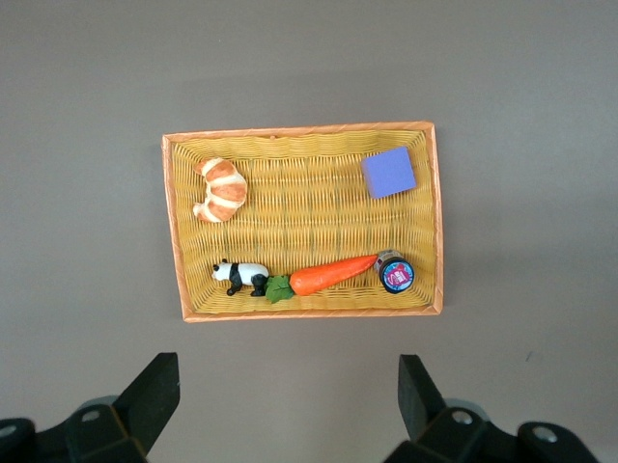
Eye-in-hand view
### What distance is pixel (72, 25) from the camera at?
About 59.1 centimetres.

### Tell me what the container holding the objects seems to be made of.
It seems to be made of woven wicker or a similar woven material.

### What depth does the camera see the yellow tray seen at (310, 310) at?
About 56.8 centimetres.

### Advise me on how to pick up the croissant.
Grip it gently around its thick middle so that it isn't squashed.

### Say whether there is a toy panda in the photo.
Yes, there is a small black and white toy panda.

